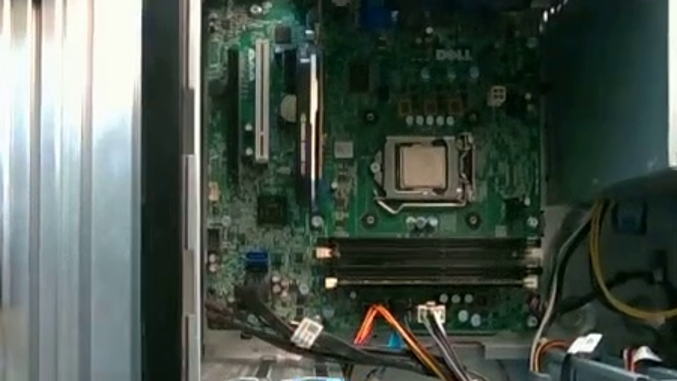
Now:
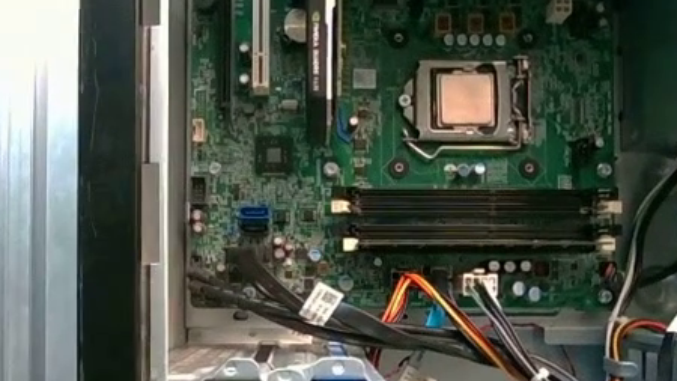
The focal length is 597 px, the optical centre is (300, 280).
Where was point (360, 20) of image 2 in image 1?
[340, 103]
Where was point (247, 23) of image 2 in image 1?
[251, 106]
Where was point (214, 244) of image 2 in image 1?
[225, 280]
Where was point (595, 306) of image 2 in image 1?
[524, 329]
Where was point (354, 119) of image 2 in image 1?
[335, 183]
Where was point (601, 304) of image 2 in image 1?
[529, 328]
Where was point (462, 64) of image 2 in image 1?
[420, 139]
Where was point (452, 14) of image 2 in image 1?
[412, 99]
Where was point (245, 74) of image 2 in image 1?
[250, 148]
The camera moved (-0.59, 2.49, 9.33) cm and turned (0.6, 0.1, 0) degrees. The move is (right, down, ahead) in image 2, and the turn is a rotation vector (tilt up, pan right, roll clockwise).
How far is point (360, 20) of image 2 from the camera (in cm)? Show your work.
In image 1: (340, 103)
Lens distortion: small
With the camera's turn undone = (340, 103) rotated by (-0.6, -0.1, 0) degrees = (339, 110)
Shift in y = 110 - 20 = 90 px
Pixels from centre = 110 - 280 = -170 px
Depth = (focal length × move down - pixels from centre × move ahead) / shift = (597 × 2.49 - (-170) × 9.33) / 90 = (1486.53 - (-1586.1)) / 90 = 3072.63 / 90 = 34.1 cm
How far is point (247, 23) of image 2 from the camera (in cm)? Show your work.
In image 1: (251, 106)
Lens distortion: small
With the camera's turn undone = (251, 106) rotated by (-0.6, -0.1, 0) degrees = (250, 113)
Shift in y = 113 - 23 = 90 px
Pixels from centre = 113 - 280 = -167 px
Depth = (focal length × move down - pixels from centre × move ahead) / shift = (597 × 2.49 - (-167) × 9.33) / 90 = (1486.53 - (-1558.11)) / 90 = 3044.64 / 90 = 33.8 cm
